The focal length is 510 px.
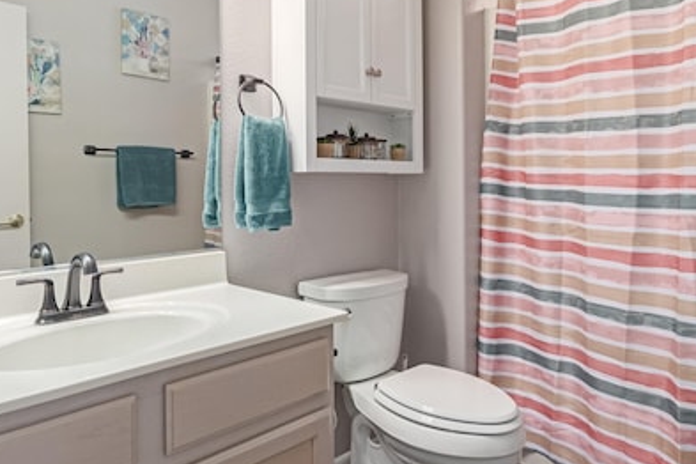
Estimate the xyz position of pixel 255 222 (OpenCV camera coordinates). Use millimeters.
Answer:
(-276, -36, 1556)

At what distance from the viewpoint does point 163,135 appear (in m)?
1.48

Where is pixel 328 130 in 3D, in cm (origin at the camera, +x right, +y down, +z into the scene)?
(-7, -38, 185)

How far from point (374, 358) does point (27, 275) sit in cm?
111

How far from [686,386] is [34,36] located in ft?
6.60

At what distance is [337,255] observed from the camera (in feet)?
6.58

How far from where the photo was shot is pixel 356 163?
178 centimetres

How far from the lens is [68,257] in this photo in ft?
4.35

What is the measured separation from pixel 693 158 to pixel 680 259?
30 cm

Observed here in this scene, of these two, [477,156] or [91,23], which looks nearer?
[91,23]

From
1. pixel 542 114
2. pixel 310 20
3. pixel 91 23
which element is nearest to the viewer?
pixel 91 23

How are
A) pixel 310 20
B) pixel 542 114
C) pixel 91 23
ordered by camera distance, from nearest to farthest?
pixel 91 23
pixel 310 20
pixel 542 114

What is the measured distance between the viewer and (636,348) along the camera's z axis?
169 centimetres

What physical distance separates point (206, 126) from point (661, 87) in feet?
4.69

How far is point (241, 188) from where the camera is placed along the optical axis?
61.8 inches

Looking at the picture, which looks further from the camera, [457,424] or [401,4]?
[401,4]

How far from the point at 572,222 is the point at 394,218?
0.72 m

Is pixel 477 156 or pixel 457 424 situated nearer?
pixel 457 424

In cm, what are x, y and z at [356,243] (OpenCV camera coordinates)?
(4, 4, 208)

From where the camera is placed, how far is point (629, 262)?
167cm

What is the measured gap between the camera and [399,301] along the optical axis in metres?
1.94

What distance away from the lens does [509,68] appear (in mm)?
1946

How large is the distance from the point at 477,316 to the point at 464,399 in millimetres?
571
